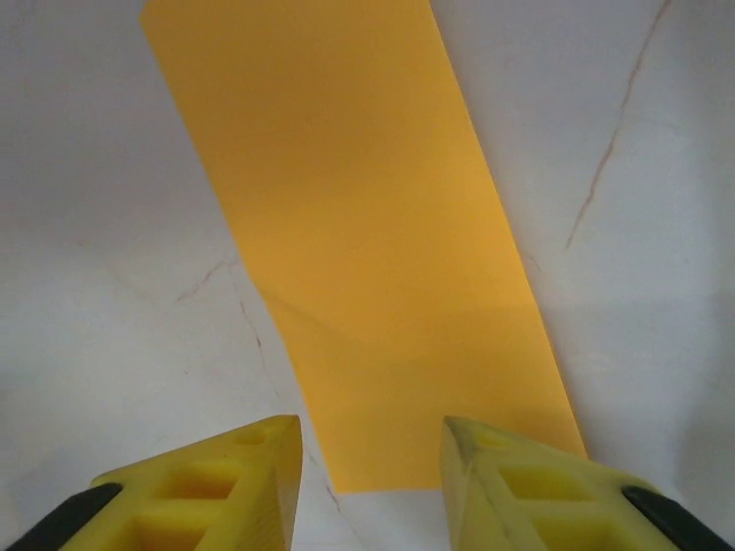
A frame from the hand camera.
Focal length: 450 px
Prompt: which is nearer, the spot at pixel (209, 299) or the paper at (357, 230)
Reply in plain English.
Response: In this photo, of the spot at pixel (209, 299) and the paper at (357, 230), the one closer to the camera is the paper at (357, 230).

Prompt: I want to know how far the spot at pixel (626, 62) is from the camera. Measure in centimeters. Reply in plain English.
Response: The distance between the lens and the spot at pixel (626, 62) is 10.6 centimetres.

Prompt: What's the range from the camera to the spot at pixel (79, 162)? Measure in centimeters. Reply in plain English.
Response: The spot at pixel (79, 162) is at a depth of 19.7 centimetres.

